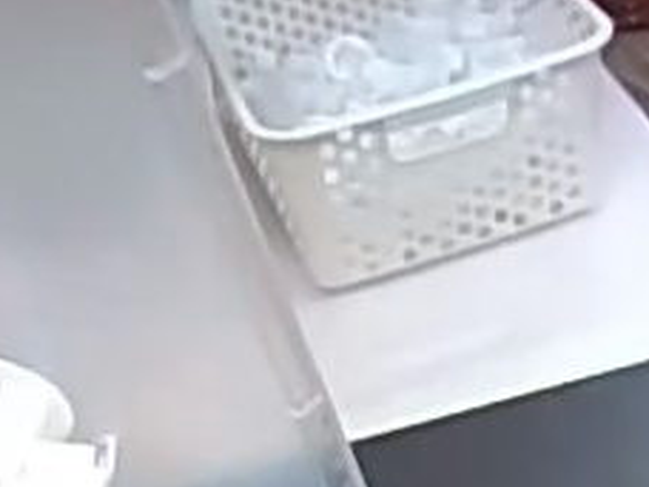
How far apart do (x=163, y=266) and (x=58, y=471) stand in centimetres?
5.6

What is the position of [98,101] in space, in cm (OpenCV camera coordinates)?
(-5.1, -3.2, 39.2)

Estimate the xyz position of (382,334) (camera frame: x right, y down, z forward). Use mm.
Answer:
(32, 50, 927)

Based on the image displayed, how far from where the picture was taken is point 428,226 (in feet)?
3.186

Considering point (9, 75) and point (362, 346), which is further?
point (362, 346)

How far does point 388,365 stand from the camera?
2.980ft

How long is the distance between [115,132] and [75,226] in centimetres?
3.3

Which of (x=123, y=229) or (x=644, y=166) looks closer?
(x=123, y=229)

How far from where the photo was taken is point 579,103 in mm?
944

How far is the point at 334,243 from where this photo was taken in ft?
3.153

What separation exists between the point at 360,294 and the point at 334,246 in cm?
3.1

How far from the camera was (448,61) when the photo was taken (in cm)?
108.0

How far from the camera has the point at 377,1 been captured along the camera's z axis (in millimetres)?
1258

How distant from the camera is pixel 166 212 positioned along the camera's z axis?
1.354 feet

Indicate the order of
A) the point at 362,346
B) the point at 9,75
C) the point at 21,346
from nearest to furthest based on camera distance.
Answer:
the point at 9,75
the point at 21,346
the point at 362,346

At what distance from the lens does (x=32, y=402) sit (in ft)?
1.332

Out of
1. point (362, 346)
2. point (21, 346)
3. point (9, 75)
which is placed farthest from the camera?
point (362, 346)

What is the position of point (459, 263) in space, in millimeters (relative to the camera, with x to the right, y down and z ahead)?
(78, 11, 975)

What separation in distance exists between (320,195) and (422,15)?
0.253 metres

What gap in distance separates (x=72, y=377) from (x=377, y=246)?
1.754 feet

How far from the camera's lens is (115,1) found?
0.365 meters

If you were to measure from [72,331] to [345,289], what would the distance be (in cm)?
54.9
